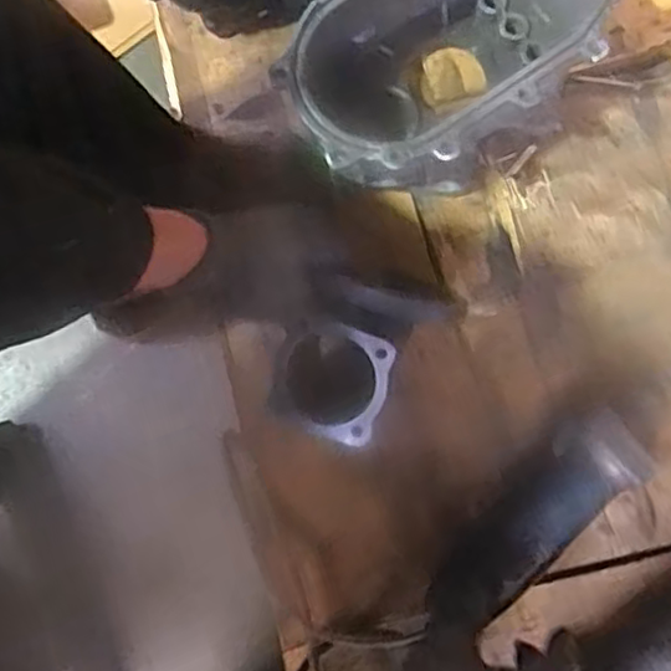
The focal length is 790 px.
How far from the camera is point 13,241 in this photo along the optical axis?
384 mm

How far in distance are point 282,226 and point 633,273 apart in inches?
12.80

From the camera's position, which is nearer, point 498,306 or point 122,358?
point 498,306

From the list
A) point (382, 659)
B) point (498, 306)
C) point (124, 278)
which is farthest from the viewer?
point (498, 306)

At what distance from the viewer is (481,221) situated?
0.676 metres

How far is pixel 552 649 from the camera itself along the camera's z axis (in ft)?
1.948

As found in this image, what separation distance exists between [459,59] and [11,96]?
41.9cm

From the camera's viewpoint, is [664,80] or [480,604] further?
[664,80]

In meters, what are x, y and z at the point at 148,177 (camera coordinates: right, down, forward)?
(-0.130, -0.111, 0.542)

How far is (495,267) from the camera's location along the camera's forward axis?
0.678 metres

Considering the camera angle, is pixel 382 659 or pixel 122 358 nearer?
pixel 382 659

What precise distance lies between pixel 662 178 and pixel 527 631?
15.33 inches

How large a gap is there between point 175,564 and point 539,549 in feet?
1.231

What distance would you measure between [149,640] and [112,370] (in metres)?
0.258

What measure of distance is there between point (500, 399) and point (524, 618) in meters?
0.167

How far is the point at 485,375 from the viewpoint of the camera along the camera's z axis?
2.202 feet

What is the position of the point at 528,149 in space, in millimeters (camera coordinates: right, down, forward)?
(169, -163, 674)

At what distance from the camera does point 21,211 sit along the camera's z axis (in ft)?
1.275

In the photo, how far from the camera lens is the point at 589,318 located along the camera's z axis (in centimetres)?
66.7

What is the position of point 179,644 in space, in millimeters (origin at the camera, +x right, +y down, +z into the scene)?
(-147, 289, 785)

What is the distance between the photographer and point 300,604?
2.029ft

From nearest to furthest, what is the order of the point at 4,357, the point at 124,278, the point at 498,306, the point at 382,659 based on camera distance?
the point at 124,278 → the point at 382,659 → the point at 498,306 → the point at 4,357

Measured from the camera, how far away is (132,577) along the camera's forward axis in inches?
32.06
